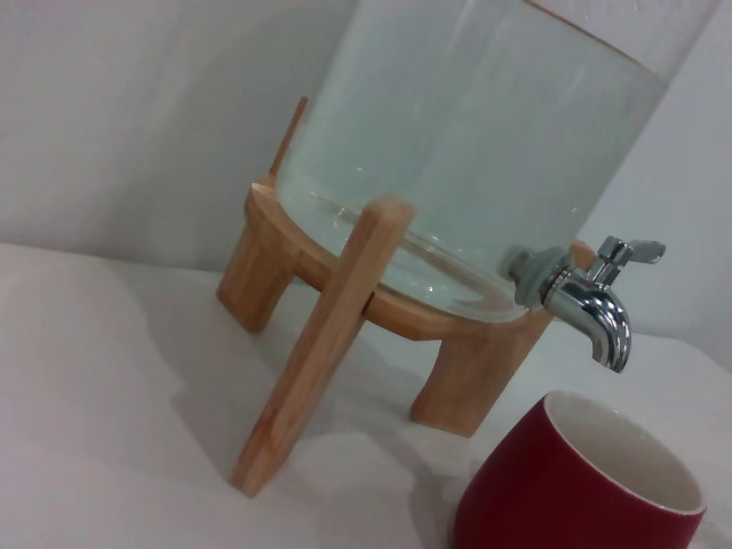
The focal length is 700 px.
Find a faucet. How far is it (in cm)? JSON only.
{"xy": [585, 303], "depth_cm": 29.3}
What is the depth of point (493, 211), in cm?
29.8
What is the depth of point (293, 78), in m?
0.41
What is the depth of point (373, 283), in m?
0.26
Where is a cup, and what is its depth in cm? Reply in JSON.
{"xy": [578, 486], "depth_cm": 26.0}
